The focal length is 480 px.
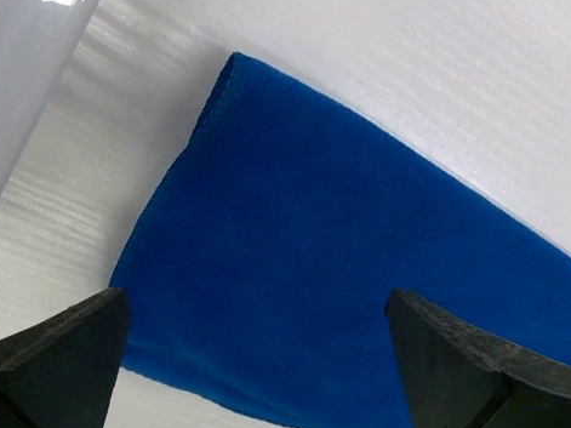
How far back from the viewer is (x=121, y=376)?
0.695 feet

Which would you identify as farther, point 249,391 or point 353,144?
point 249,391

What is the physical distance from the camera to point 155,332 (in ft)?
0.67

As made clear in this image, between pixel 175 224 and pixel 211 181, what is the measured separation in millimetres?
24

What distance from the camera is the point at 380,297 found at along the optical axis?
22.6 centimetres

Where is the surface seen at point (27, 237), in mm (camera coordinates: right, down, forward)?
(-105, 9, 189)

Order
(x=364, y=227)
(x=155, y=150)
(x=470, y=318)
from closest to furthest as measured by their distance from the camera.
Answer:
(x=155, y=150) → (x=364, y=227) → (x=470, y=318)

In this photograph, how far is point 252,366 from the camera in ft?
0.72

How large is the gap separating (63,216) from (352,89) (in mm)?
129

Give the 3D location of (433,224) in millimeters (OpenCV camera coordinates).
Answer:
(68, 5, 221)

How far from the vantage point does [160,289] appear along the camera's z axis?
0.661 feet

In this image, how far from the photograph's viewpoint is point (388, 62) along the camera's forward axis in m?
0.20

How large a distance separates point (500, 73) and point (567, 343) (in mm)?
152

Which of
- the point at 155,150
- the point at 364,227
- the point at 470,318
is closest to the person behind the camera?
the point at 155,150

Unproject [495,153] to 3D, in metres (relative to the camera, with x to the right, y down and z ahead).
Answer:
(0.097, -0.028, 0.222)

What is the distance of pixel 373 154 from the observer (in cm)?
20.5

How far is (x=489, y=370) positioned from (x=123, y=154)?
0.510 ft

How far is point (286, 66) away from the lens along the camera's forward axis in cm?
19.4

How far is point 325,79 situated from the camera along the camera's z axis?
0.650ft

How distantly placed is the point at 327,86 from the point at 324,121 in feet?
0.05

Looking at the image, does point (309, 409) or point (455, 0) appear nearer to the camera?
point (455, 0)

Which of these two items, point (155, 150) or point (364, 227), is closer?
point (155, 150)
